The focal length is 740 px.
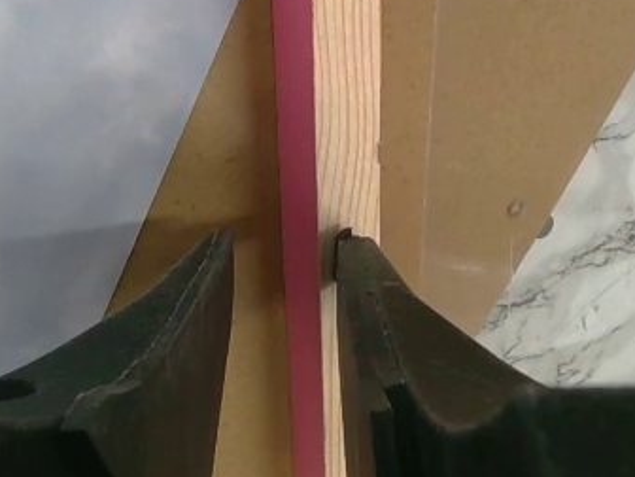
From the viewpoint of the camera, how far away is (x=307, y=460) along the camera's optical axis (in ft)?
0.64

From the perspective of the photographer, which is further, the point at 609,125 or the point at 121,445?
the point at 609,125

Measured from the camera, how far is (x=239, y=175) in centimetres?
16.0

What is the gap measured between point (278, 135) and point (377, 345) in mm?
78

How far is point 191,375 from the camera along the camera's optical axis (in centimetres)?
10.0

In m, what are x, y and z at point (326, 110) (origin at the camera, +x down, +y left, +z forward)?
(-0.027, -0.002, 0.154)

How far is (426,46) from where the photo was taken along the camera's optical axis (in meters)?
0.17

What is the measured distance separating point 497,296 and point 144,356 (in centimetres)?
14.2

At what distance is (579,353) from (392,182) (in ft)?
0.34

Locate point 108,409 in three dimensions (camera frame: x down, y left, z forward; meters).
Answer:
(0.015, 0.018, 0.067)

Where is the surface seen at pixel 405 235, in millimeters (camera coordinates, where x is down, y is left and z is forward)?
(-1, -22, 187)

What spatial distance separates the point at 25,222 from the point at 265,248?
52 mm

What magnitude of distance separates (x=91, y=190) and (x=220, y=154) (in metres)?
0.03

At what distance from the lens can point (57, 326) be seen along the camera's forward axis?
158 mm

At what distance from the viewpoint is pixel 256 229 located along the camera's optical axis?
0.548 ft

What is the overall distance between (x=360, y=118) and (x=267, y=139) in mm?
21

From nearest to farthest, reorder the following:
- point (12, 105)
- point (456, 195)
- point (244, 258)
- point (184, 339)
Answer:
point (184, 339)
point (12, 105)
point (244, 258)
point (456, 195)

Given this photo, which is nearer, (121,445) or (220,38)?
(121,445)

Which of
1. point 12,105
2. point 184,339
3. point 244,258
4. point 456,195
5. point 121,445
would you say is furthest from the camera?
point 456,195

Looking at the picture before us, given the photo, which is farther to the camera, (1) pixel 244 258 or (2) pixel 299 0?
(1) pixel 244 258

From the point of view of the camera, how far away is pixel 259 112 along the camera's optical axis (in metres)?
0.16

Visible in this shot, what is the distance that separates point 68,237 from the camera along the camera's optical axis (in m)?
0.15

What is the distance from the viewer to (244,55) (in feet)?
0.49
